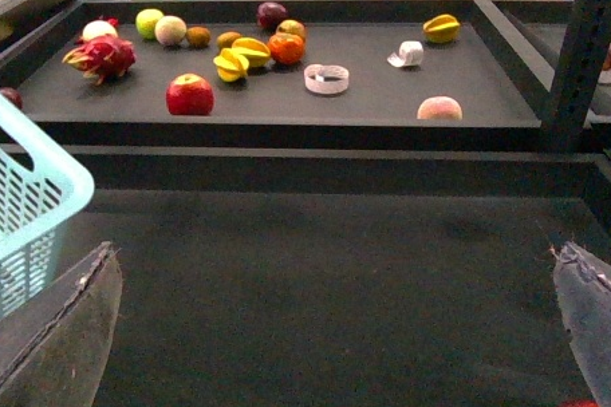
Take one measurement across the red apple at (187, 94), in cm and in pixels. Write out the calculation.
True span ≈ 9.0 cm
Edge pixels: (166, 94), (213, 94)
Span in the image = 213 - 166 = 47 px
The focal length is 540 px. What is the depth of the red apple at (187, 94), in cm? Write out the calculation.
Depth = focal length · true span / span in the image = 540 · 9.0 / 47 = 103.4 cm
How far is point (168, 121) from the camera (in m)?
0.925
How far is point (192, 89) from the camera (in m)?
1.031
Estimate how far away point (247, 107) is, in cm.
109.5
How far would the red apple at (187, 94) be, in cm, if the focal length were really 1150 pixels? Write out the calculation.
Depth = focal length · true span / span in the image = 1150 · 9.0 / 47 = 220.2 cm
